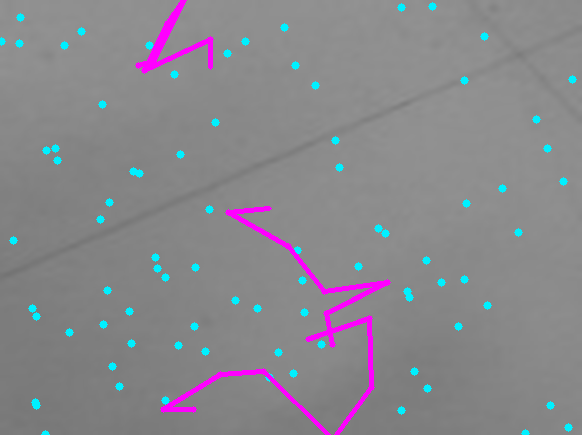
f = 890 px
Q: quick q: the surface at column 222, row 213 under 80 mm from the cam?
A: no
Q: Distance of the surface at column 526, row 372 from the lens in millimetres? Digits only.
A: 159
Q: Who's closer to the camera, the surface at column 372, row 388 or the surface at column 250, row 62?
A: surface at column 372, row 388
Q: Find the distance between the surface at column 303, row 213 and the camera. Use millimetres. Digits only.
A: 170
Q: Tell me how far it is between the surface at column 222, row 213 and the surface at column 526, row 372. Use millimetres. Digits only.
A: 63
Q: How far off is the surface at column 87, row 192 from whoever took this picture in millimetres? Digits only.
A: 163
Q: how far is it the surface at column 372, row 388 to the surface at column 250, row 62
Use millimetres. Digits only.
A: 76
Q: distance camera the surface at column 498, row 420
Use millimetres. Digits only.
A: 152
